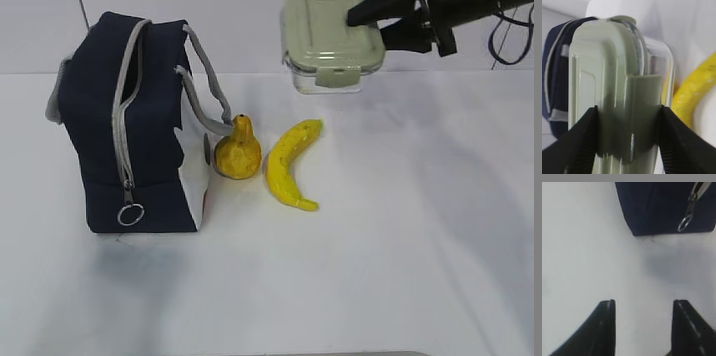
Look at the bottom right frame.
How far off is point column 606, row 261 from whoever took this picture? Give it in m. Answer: 0.406 m
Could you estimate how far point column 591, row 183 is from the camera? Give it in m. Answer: 0.474 m
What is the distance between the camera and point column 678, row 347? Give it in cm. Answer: 10.7 cm
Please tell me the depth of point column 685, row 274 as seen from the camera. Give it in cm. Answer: 41.2 cm
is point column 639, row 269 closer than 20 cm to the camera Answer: nope
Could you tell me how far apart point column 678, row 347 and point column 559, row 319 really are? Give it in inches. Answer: 10.9 in
